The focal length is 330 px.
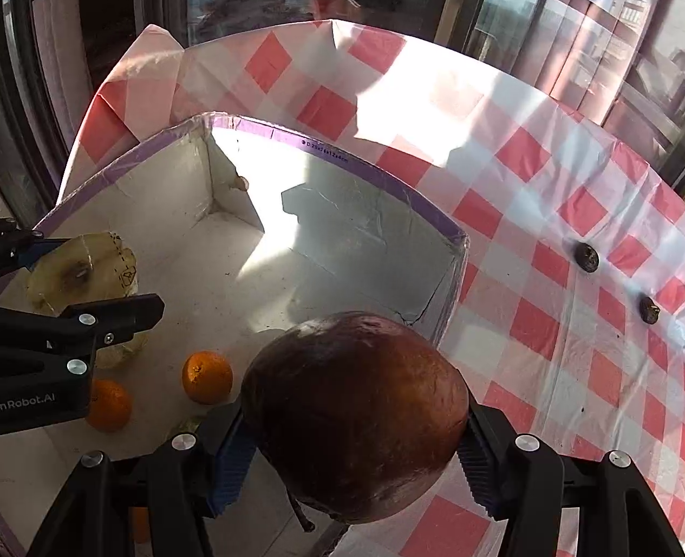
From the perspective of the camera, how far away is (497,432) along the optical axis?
0.076m

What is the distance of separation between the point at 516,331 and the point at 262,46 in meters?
0.390

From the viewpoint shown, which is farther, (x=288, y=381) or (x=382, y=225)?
(x=382, y=225)

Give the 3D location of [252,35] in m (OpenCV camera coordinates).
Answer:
(-0.092, -0.243, 0.260)

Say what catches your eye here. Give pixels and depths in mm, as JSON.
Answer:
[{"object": "dark red-brown round fruit", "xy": [359, 412], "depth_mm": 69}, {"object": "apple", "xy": [77, 273], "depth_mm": 125}, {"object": "box", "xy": [332, 151], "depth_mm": 227}, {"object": "red-checked tablecloth", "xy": [597, 368], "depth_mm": 281}]

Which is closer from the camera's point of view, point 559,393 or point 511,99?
point 559,393

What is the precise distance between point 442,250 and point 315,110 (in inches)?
10.55

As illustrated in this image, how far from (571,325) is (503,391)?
13.5 centimetres

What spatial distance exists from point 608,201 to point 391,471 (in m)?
0.439

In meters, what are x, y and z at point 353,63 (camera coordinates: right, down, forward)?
(0.012, -0.270, 0.356)

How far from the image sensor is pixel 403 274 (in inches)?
9.99

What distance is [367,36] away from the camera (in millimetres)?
335

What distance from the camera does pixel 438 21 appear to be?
322 mm

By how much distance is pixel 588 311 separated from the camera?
1.065 feet

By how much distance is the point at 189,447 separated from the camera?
69mm

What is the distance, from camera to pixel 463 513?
0.643 ft

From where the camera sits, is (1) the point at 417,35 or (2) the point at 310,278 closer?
(2) the point at 310,278

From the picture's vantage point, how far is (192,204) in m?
0.300
